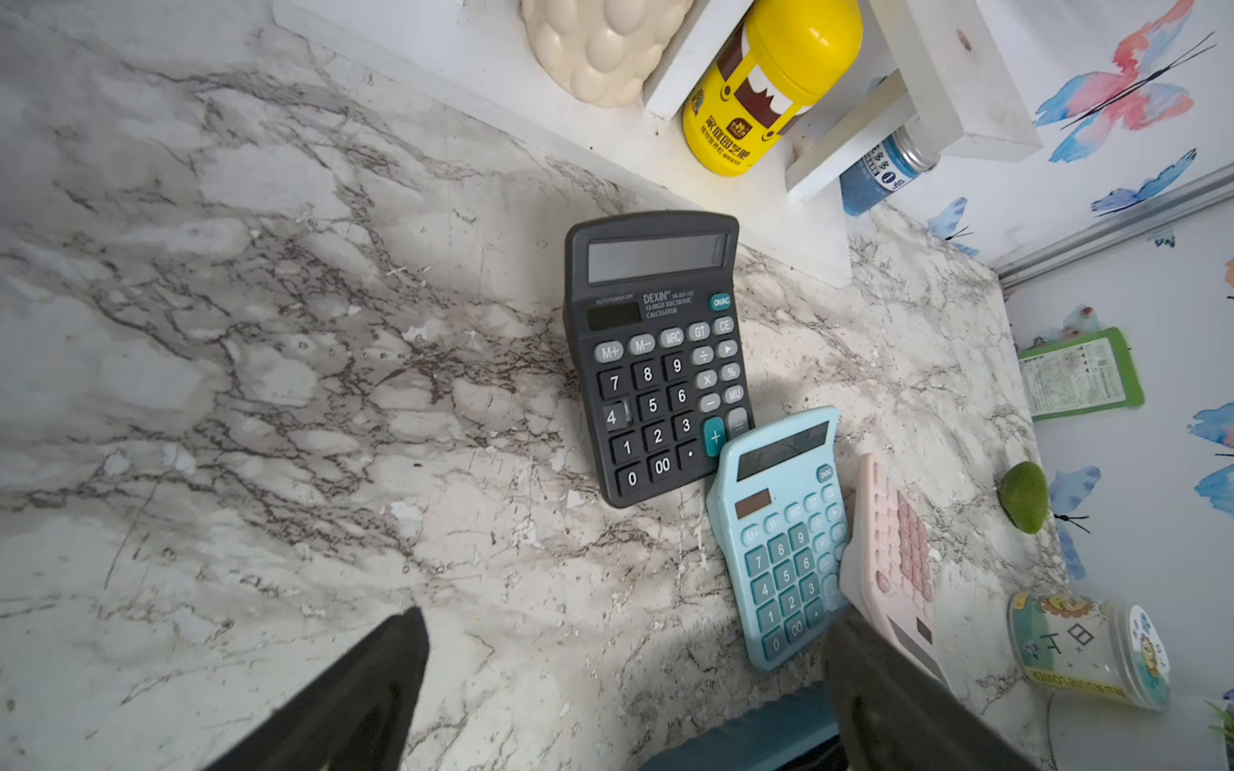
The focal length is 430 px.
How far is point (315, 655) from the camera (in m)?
0.182
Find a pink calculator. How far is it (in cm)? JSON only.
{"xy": [884, 568], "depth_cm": 30.6}
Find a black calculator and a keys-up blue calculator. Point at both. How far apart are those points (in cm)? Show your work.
Black calculator: at (653, 330), depth: about 24.8 cm
Keys-up blue calculator: at (777, 518), depth: about 29.2 cm
Offset in the image plane: about 14.2 cm
Depth offset = 29.2 - 24.8 = 4.4 cm
Distance = sqrt(offset in the image plane^2 + depth offset^2) = sqrt(14.2^2 + 4.4^2) = 14.9 cm
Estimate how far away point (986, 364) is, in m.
0.566
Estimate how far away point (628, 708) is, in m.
0.240
